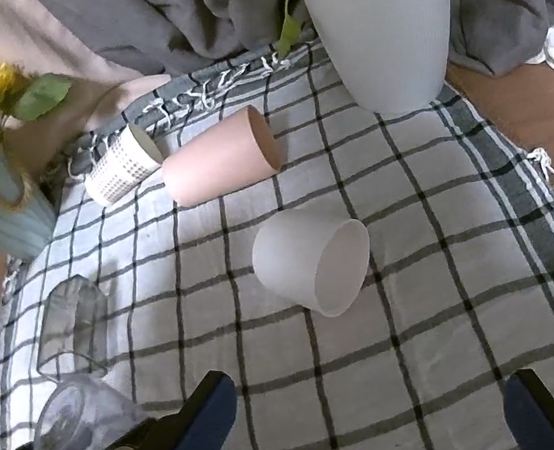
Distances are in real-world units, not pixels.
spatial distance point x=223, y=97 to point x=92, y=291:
30.5 cm.
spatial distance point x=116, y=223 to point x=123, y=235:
3.2 cm.
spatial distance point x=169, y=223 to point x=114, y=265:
8.2 cm.
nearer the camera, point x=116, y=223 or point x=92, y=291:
Point x=92, y=291.
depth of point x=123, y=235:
44.5 cm.
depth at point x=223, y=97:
52.2 cm.
